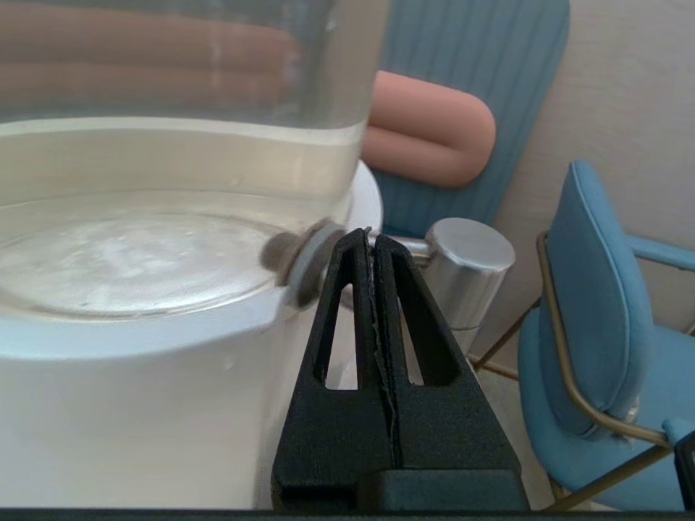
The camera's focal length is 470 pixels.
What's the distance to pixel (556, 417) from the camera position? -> 87.5 cm
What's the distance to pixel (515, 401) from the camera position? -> 140.2 cm
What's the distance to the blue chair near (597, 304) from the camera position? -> 70.0 cm
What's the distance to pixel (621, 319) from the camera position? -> 63.6 cm
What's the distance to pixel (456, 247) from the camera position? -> 14.6 cm
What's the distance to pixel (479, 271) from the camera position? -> 14.4 cm
